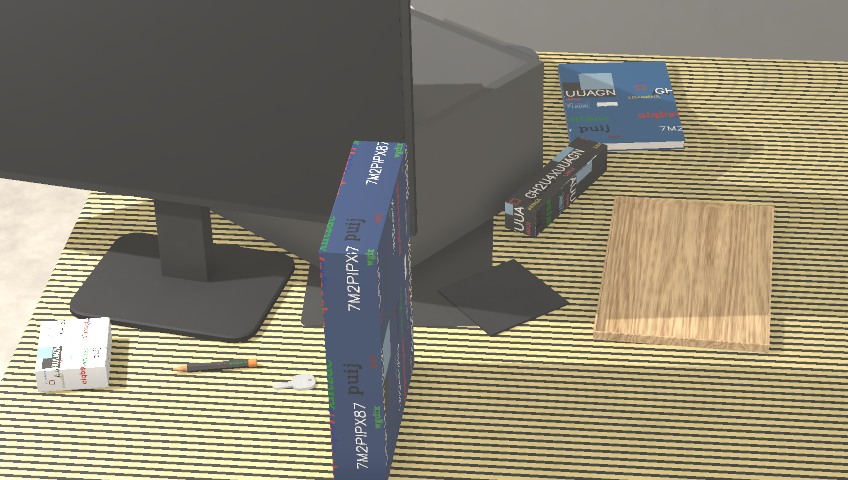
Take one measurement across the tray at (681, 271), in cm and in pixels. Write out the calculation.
Actual size ≈ 18.7 cm
Edge pixels: (604, 266), (771, 279)
Size in pixels = sqrt((771 - 604)^2 + (279 - 266)^2) = 168 px
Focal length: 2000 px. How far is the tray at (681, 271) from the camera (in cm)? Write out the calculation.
Depth = focal length * actual size / size in pixels = 2000 * 18.7 / 168 = 222.6 cm
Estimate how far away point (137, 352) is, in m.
2.148
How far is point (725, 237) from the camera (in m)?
2.302
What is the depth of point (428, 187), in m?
2.238
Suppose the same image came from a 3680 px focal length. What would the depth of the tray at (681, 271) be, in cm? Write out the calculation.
Depth = focal length * actual size / size in pixels = 3680 * 18.7 / 168 = 409.6 cm
